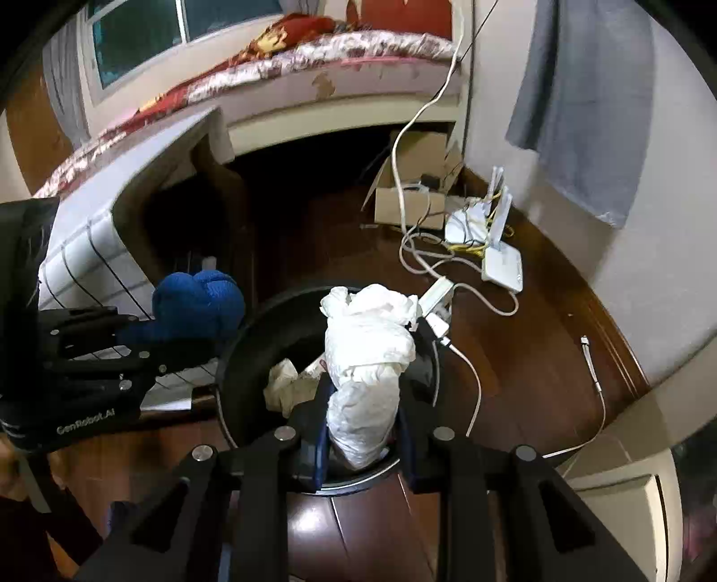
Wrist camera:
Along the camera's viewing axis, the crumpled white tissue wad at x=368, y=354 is 9.5 centimetres out.
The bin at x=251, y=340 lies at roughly 31.5 centimetres from the camera.
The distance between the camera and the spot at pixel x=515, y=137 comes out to 40.5 centimetres.
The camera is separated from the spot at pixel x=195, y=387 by 39.5 centimetres.
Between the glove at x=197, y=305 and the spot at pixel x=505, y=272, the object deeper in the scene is the spot at pixel x=505, y=272.
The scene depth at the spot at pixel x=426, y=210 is 71.4 centimetres.
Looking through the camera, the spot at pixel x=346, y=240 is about 76.3 centimetres away.
